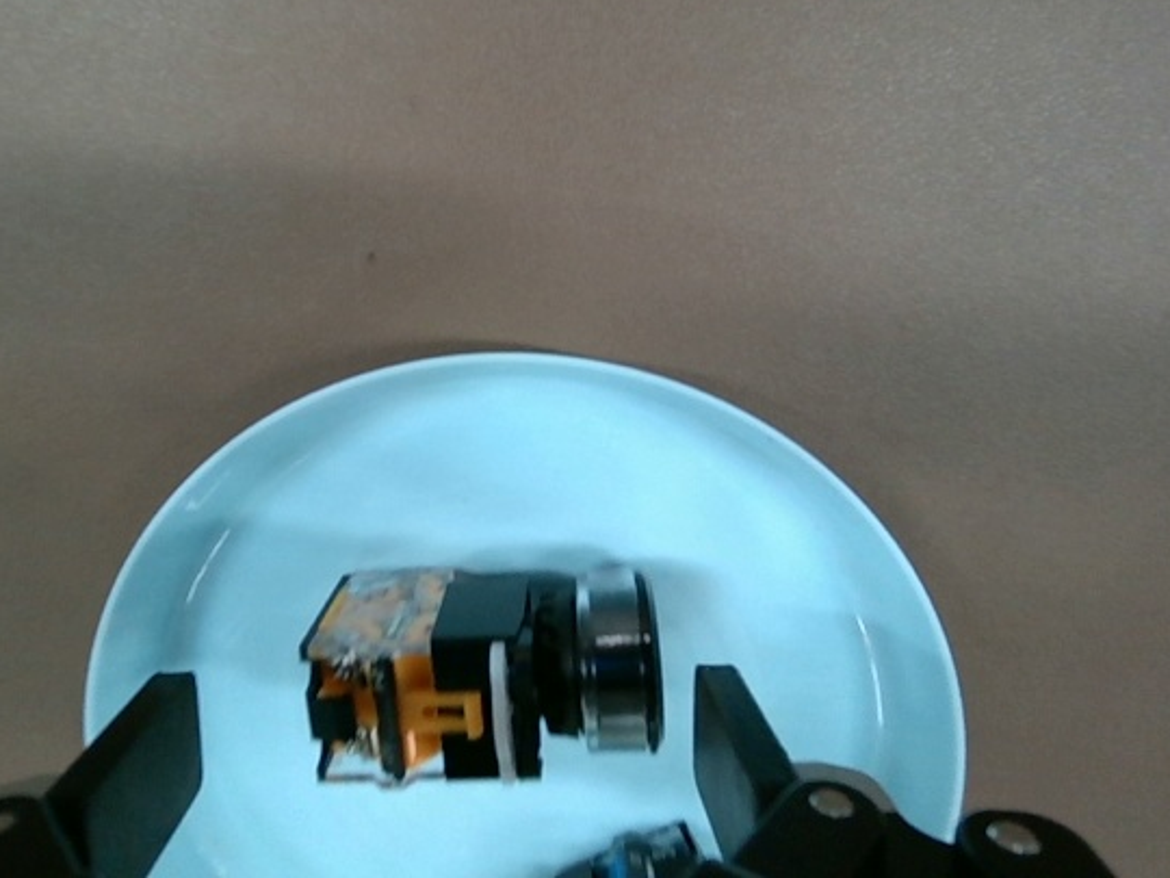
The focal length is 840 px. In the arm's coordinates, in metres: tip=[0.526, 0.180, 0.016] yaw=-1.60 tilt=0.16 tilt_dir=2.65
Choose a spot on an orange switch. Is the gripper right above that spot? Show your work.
Orange switch: at (479, 679)
Going straight down, the gripper lands at: (452, 684)
Offset right in the image ≈ 0.007 m
Offset up in the image ≈ 0.008 m
Image right, in the arm's axes = (cos(yaw), sin(yaw)) = (cos(-1.60), sin(-1.60)) = (-0.029, -1.000)
Image up, in the arm's axes = (-sin(yaw), cos(yaw)) = (1.000, -0.029)
Move = offset right × image right + offset up × image up = 0.007 × (-0.029, -1.000) + 0.008 × (1.000, -0.029) = (0.008, -0.007) m
Goal = tip + move = (0.526, 0.180) + (0.008, -0.007) = (0.534, 0.173) m
Length of the move = √(0.008² + (-0.007)²) = 0.011 m
Lined up (within 0.02 m)? 0.011 < 0.02, so yes
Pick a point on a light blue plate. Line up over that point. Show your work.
Light blue plate: at (458, 467)
Going straight down, the gripper lands at: (452, 684)
Offset right in the image ≈ -0.001 m
Offset up in the image ≈ 0.036 m
Image right, in the arm's axes = (cos(yaw), sin(yaw)) = (cos(-1.60), sin(-1.60)) = (-0.029, -1.000)
Image up, in the arm's axes = (-sin(yaw), cos(yaw)) = (1.000, -0.029)
Move = offset right × image right + offset up × image up = -0.001 × (-0.029, -1.000) + 0.036 × (1.000, -0.029) = (0.036, 0.000) m
Goal = tip + move = (0.526, 0.180) + (0.036, 0.000) = (0.562, 0.180) m
Length of the move = √(0.036² + 0.000²) = 0.036 m
Lined up before moving (within 0.02 m)? 0.036 ≥ 0.02, so no
